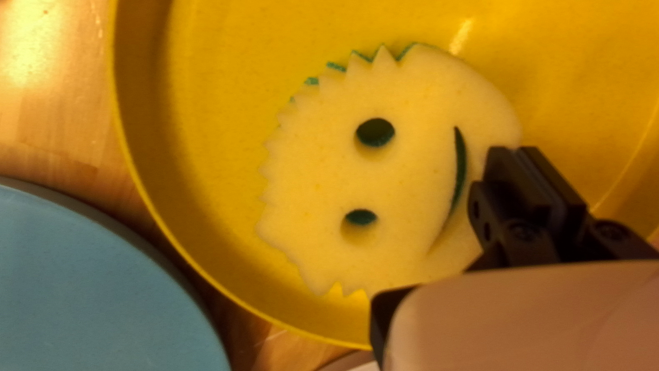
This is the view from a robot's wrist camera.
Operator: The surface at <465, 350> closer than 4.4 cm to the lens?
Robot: No.
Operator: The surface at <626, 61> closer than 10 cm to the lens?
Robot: No.
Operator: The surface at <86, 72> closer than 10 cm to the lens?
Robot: No.
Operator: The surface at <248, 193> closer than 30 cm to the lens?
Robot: Yes.
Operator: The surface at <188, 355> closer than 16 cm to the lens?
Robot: No.
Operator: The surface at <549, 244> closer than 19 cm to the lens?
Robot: Yes.
